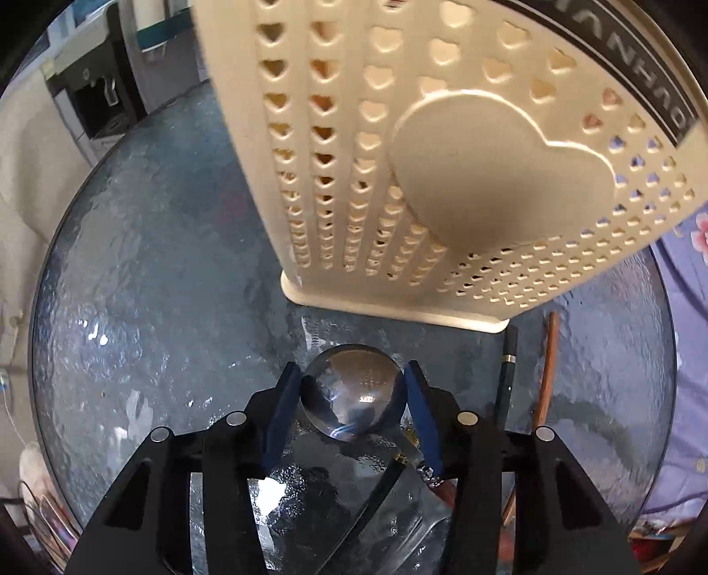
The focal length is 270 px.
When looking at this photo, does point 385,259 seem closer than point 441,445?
No

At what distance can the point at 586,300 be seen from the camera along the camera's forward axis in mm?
171

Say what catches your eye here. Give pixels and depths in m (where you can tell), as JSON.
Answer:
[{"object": "black chopstick", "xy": [507, 376], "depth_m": 0.136}, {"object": "cream perforated utensil holder", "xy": [442, 176], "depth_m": 0.051}, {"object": "brown chopstick", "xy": [546, 367], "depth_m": 0.142}, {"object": "round glass table", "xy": [155, 265]}]

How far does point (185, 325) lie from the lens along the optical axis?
13.5cm

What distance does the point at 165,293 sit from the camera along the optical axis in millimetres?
140

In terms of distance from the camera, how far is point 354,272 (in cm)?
10.7

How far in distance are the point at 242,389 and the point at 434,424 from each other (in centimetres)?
9.8

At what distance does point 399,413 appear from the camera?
0.365ft

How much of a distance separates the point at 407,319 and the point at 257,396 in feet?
0.287

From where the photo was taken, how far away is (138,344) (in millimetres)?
126

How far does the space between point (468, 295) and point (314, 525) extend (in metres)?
0.139

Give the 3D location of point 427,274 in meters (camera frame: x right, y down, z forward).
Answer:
(0.027, -0.008, 0.098)

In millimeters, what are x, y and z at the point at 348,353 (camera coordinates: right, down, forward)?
(-2, 23, 113)

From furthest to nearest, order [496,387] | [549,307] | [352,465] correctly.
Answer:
[549,307] → [496,387] → [352,465]

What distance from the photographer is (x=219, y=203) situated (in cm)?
16.7

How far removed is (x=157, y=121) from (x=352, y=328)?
32.9cm

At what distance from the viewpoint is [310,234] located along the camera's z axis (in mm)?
86

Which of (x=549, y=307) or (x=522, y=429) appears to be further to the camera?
(x=549, y=307)
